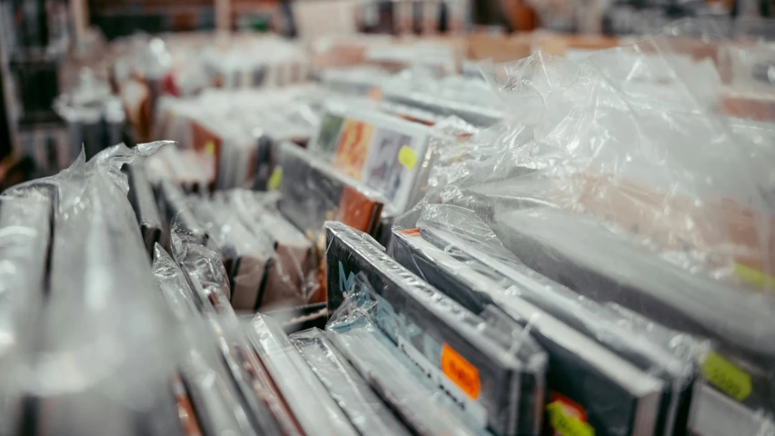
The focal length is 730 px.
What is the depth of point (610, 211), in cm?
34.2
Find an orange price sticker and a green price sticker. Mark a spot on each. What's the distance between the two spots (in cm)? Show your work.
Orange price sticker: pixel (461, 371), depth ≈ 27.8 cm
Green price sticker: pixel (727, 377), depth ≈ 27.9 cm
Difference across the image ≈ 10.2 cm
Depth difference = 27.9 - 27.8 = 0.1 cm
Straight-line distance = sqrt(difference across the image^2 + depth difference^2) = sqrt(10.2^2 + 0.1^2) = 10.2 cm
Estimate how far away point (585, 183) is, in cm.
35.2
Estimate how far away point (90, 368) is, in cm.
24.0
